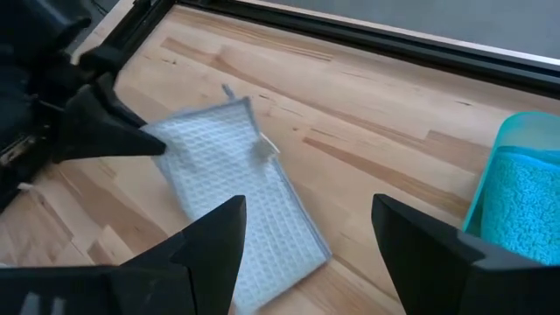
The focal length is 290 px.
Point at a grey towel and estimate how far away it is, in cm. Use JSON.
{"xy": [237, 176], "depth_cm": 28.0}
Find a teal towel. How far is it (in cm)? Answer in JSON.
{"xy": [525, 201], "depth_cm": 19.9}
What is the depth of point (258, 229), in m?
0.287
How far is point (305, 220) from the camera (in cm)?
28.7
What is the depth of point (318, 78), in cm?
35.4
